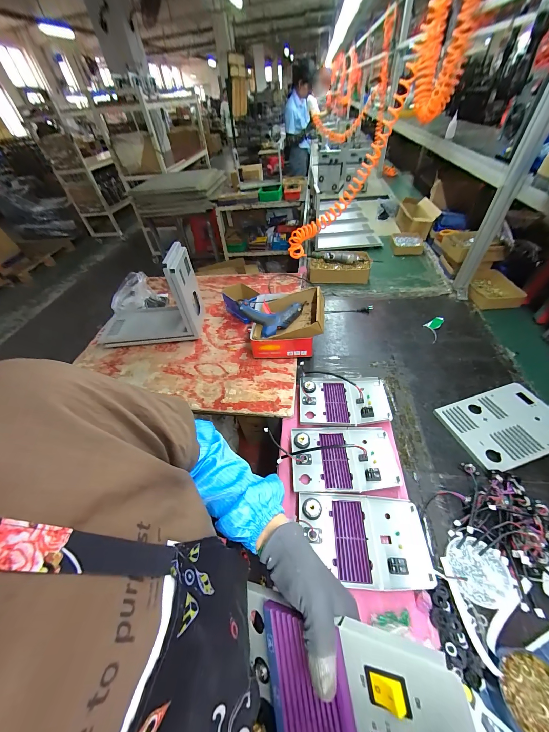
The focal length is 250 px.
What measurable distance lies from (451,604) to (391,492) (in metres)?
0.182

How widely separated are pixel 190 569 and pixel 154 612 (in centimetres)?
4.0

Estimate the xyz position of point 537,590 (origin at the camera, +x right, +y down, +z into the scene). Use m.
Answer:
(0.448, 0.382, 0.432)

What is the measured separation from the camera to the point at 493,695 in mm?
367

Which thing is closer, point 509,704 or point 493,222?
point 509,704

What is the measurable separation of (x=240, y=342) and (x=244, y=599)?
743mm

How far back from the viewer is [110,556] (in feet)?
0.551

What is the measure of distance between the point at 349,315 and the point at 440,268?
0.595 metres

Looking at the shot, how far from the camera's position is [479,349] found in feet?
2.735

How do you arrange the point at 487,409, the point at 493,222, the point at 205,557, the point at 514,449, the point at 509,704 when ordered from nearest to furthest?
1. the point at 205,557
2. the point at 509,704
3. the point at 514,449
4. the point at 487,409
5. the point at 493,222

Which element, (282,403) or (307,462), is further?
(282,403)

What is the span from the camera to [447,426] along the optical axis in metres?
0.653

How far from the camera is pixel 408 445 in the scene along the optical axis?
24.95 inches

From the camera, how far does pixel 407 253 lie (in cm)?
135.2

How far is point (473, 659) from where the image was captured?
0.390 metres

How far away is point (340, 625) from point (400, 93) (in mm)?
2145

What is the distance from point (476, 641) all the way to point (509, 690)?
5.6cm

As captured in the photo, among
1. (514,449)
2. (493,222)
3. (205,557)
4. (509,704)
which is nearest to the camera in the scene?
(205,557)

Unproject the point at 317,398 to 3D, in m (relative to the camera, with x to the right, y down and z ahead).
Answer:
(0.123, 0.093, 0.722)

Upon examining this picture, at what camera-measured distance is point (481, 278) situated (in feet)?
3.646

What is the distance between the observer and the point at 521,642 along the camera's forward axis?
400 millimetres

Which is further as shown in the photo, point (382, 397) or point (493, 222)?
point (493, 222)

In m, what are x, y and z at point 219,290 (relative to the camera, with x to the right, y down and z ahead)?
(-0.269, -0.367, 1.239)
